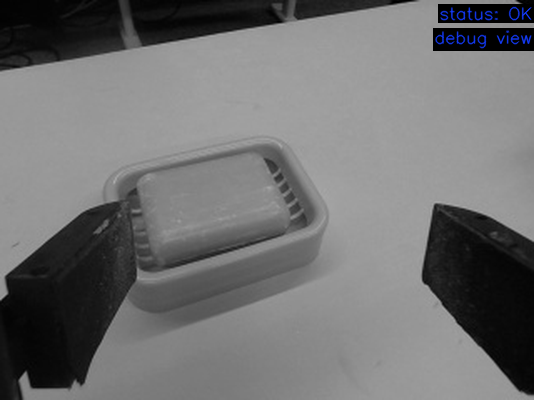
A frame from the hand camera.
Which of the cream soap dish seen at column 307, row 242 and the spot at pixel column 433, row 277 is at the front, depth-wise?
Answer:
The spot at pixel column 433, row 277.
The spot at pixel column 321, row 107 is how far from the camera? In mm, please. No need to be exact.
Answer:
Approx. 324 mm.
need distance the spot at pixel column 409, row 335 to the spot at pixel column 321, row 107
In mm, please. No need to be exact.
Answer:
Approx. 198 mm.
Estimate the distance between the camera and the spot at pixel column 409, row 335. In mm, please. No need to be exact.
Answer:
Approx. 210 mm.
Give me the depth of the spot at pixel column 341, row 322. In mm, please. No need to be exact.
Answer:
Approx. 209 mm.
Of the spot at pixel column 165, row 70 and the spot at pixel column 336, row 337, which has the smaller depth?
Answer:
The spot at pixel column 336, row 337.
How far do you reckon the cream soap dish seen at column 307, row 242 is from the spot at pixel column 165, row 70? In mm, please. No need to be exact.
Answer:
Approx. 225 mm.
